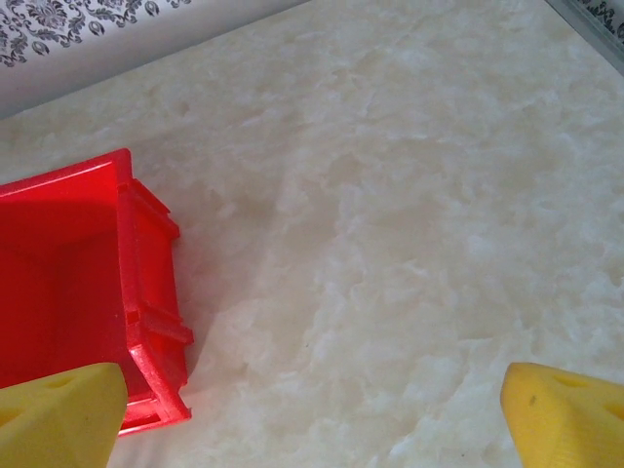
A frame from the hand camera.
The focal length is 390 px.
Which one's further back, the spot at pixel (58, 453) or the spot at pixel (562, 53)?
the spot at pixel (562, 53)
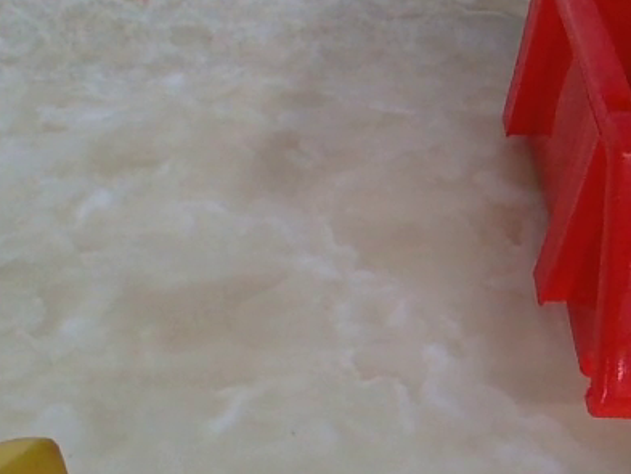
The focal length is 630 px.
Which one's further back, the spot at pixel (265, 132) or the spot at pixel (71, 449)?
the spot at pixel (265, 132)
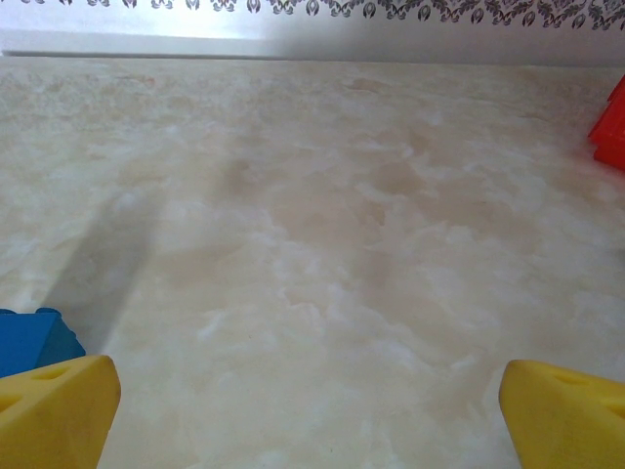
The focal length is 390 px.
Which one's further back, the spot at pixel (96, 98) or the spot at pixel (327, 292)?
the spot at pixel (96, 98)
